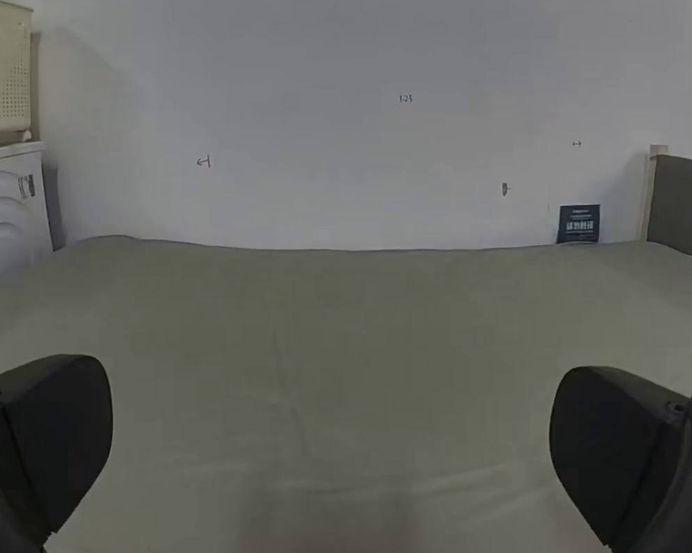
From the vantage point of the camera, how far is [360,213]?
1223mm

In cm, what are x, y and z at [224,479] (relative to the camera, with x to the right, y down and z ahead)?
(-13.6, 24.5, 41.9)

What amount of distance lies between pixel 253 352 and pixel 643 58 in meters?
1.563

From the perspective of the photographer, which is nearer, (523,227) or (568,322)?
(568,322)

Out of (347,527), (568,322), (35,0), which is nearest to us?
(347,527)

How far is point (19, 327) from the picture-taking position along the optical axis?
2.075 ft

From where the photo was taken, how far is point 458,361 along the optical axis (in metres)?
0.655

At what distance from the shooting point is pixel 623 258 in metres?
1.032

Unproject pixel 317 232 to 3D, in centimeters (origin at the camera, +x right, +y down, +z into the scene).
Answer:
(-8.9, -13.9, 124.7)

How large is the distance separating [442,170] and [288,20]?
672mm

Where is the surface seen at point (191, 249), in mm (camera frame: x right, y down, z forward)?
(-484, -69, 1173)

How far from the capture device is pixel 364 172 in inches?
46.23

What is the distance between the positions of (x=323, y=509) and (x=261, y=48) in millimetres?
1158

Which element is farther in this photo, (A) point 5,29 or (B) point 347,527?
(A) point 5,29

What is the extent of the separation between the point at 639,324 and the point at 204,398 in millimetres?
822

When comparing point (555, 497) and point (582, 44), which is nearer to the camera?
point (555, 497)

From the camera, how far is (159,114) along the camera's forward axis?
3.630ft

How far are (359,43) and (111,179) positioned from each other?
38.13 inches

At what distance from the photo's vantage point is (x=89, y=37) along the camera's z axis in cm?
99.2

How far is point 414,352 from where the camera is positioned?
0.686 metres

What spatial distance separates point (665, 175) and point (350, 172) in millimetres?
1098

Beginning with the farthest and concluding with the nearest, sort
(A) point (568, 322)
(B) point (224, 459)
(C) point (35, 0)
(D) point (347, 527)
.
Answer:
(C) point (35, 0), (A) point (568, 322), (B) point (224, 459), (D) point (347, 527)

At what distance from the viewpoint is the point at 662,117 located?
3.564 feet
